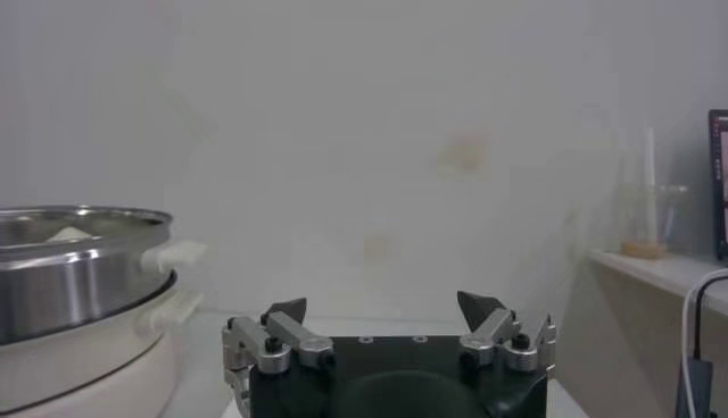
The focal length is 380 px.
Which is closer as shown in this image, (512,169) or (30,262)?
(30,262)

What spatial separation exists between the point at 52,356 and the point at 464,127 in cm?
63.2

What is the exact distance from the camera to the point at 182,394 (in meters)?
0.464

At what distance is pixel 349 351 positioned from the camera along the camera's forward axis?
0.156 meters

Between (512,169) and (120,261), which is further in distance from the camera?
(512,169)

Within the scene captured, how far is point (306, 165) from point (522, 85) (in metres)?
0.413

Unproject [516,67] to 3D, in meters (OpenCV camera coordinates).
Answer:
(0.267, -0.264, 0.662)

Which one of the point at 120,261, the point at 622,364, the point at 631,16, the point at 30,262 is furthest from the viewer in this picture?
the point at 622,364

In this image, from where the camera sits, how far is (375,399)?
126 mm

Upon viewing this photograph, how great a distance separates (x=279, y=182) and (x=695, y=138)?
0.761m

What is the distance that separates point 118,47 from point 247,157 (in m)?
0.305

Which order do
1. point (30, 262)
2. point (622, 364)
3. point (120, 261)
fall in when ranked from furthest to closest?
point (622, 364)
point (120, 261)
point (30, 262)

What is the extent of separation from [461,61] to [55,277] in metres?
0.642

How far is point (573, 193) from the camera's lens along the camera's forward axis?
2.246ft

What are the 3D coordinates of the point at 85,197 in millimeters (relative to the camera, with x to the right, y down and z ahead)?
(-531, -35, 701)

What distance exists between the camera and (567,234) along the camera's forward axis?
0.694 metres

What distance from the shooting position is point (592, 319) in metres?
0.712

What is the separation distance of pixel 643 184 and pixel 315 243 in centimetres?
61.4

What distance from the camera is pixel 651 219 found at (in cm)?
67.0

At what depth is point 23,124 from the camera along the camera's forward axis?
27.00 inches

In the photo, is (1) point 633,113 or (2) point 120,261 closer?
(2) point 120,261

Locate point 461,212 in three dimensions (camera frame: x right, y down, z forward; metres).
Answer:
(0.174, -0.005, 0.692)

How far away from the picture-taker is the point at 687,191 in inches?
26.83
